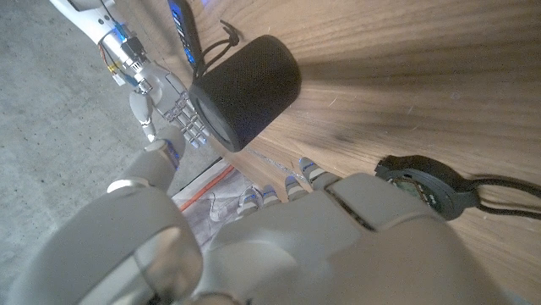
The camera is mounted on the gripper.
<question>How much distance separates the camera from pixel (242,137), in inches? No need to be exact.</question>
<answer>It's roughly 8 inches from the lens.</answer>
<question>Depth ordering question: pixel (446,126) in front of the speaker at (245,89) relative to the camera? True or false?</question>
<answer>true</answer>
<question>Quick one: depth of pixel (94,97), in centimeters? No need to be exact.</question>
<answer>Its depth is about 75 centimeters.</answer>
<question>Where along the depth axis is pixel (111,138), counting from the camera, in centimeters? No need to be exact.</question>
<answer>Somewhere near 81 centimeters.</answer>
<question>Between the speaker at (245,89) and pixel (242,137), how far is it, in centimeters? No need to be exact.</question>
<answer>approx 4 centimeters</answer>
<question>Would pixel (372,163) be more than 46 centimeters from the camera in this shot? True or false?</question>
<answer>false</answer>
